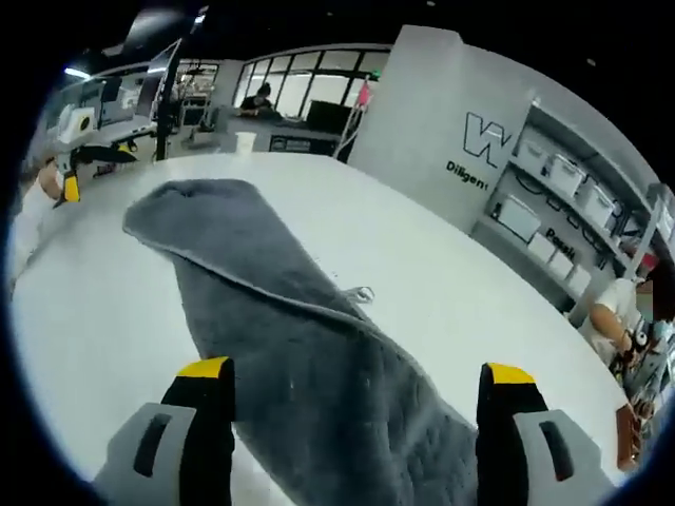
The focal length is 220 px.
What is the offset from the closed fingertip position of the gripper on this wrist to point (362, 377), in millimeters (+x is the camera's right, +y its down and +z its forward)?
(0, 47, 53)

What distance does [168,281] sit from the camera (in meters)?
0.194

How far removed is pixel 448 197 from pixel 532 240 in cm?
104.5

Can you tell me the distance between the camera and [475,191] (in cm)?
199.2

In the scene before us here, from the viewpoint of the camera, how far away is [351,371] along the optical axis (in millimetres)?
184

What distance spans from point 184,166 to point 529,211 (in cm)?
222.2

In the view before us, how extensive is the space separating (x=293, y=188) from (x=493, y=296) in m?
0.528

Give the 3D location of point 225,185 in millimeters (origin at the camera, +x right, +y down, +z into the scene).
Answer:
(-265, -167, 402)

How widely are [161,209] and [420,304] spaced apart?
0.450 meters

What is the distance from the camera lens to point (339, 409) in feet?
0.506

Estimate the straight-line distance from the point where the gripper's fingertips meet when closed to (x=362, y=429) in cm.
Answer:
7.8

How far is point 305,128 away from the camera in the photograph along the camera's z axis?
2.165 metres

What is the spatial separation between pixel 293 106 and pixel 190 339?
4.880 m

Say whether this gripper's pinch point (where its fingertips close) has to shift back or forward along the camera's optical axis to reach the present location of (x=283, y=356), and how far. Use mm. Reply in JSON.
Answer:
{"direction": "forward", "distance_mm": 51}

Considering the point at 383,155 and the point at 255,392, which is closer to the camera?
the point at 255,392

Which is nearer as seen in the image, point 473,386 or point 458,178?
point 473,386

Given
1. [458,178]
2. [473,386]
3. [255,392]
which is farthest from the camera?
[458,178]

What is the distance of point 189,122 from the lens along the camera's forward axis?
2.936 metres

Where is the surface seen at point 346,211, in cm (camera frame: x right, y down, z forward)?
(-0.7, -11.7, 49.6)

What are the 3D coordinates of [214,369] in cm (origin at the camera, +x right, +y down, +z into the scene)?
(-6.2, 4.9, 8.0)

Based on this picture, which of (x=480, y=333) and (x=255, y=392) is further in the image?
(x=480, y=333)

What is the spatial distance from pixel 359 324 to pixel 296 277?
94 mm

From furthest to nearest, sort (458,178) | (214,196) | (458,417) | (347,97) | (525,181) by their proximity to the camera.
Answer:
(347,97) > (458,178) > (525,181) > (214,196) > (458,417)

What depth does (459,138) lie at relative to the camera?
6.245 ft

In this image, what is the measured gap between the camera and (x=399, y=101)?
204.8cm

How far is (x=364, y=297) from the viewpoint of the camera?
0.935ft

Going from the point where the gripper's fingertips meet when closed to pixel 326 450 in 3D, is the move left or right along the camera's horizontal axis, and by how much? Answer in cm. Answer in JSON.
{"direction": "left", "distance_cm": 2.9}
